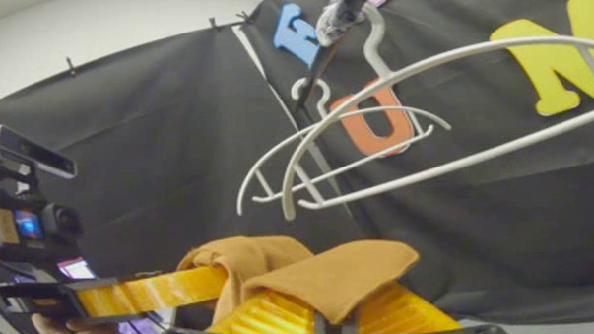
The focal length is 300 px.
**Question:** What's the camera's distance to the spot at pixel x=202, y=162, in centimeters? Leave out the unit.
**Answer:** 116.1

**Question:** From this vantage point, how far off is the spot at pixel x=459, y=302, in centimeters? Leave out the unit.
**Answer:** 97.6

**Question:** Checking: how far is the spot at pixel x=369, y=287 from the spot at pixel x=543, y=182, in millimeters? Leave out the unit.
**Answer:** 839

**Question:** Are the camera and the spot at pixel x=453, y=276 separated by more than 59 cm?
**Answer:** yes

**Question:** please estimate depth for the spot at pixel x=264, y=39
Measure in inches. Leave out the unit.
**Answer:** 45.9

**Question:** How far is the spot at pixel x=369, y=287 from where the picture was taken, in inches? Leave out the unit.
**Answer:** 4.2

